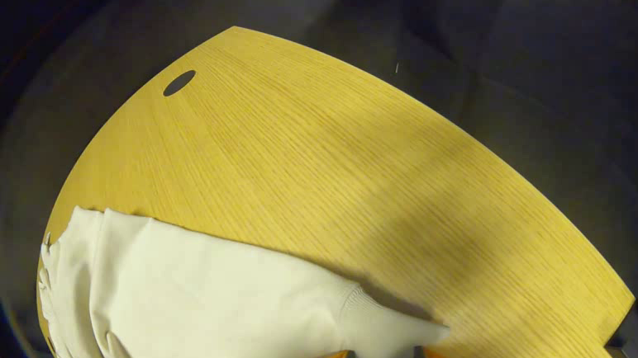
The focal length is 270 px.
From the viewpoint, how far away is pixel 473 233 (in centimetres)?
12.9

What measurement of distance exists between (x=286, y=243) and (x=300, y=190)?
0.135ft

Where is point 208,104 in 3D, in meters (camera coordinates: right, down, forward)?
(-0.126, -0.098, 0.268)

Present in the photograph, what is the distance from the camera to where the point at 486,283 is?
0.369 feet

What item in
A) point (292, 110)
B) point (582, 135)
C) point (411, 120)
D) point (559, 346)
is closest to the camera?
point (559, 346)

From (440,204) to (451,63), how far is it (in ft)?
1.472

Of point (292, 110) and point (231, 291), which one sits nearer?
point (231, 291)

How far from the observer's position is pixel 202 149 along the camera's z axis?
232 mm

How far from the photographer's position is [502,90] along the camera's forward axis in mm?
369

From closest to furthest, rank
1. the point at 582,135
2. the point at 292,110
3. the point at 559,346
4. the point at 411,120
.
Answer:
1. the point at 559,346
2. the point at 411,120
3. the point at 292,110
4. the point at 582,135

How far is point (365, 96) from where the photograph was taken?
20.6 cm

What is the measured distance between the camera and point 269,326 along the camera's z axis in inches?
5.41

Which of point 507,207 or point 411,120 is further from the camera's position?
point 411,120

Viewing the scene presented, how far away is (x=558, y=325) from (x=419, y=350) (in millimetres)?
91

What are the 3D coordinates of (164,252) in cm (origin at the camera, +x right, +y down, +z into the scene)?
(-13.1, 5.8, 18.5)

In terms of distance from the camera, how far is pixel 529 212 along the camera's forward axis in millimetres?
123

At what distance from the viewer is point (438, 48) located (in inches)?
17.37

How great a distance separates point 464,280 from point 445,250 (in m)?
0.023

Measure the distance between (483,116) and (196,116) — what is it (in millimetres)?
491

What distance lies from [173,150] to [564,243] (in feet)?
1.127

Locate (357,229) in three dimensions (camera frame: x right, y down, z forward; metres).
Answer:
(0.022, 0.034, 0.152)

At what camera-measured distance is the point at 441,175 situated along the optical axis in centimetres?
15.3
